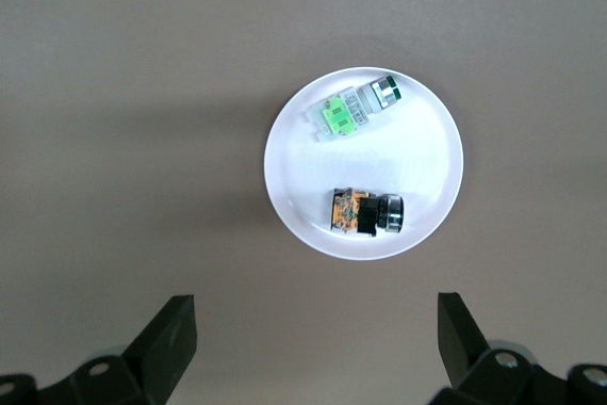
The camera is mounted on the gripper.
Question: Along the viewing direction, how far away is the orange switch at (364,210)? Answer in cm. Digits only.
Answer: 38.1

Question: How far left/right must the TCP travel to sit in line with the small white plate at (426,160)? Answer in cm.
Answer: right 9.4

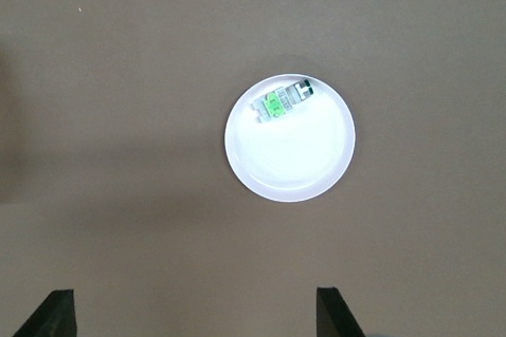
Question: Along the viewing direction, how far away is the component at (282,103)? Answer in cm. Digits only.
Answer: 56.4

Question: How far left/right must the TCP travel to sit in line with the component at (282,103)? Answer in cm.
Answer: right 9.7

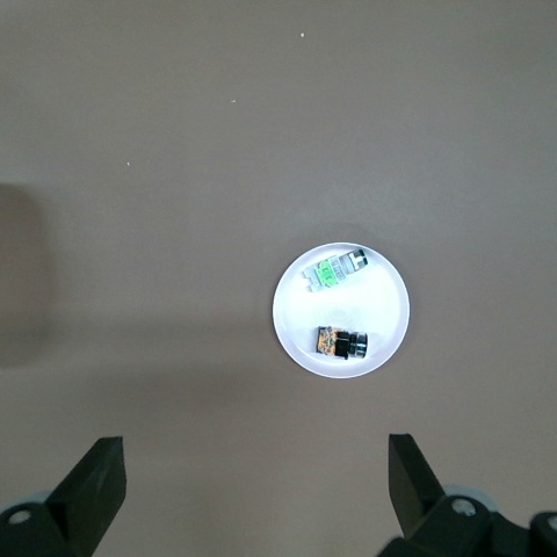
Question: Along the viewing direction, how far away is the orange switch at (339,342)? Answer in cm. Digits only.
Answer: 60.1

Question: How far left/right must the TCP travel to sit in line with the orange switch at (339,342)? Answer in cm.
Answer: right 8.7

